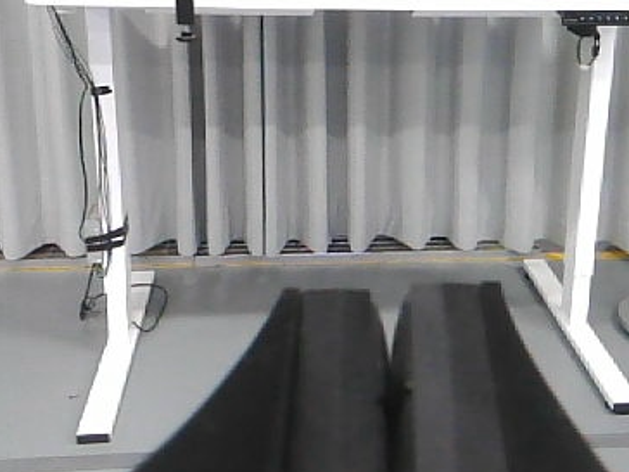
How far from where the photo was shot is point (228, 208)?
2.318 m

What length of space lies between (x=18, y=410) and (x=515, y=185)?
52.58 inches

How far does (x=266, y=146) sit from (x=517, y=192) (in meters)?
0.705

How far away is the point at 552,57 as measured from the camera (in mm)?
2206

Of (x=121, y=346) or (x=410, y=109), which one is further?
(x=410, y=109)

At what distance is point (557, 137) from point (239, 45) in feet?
2.983

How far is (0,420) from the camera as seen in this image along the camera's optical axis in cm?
174.7

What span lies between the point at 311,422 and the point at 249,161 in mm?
2162

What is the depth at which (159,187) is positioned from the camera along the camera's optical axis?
7.580ft

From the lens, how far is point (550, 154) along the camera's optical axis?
2.339 metres

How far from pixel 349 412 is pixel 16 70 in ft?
7.366

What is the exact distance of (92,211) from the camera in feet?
7.632

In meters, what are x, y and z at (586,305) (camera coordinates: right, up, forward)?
(0.637, -0.163, 1.992)

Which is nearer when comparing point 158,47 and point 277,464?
point 277,464

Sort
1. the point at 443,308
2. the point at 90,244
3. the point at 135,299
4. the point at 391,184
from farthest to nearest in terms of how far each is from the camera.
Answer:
the point at 391,184, the point at 135,299, the point at 90,244, the point at 443,308

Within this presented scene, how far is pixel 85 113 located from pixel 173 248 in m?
0.436

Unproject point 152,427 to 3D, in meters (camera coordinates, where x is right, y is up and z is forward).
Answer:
(-0.303, -0.360, 1.728)

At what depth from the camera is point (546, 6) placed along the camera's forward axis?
1446mm

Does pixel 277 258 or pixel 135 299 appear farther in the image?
pixel 277 258

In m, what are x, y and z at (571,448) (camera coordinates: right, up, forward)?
(0.025, -0.021, 0.085)

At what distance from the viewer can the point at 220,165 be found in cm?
224.9

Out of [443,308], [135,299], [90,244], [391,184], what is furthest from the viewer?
[391,184]

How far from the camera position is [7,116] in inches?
86.28
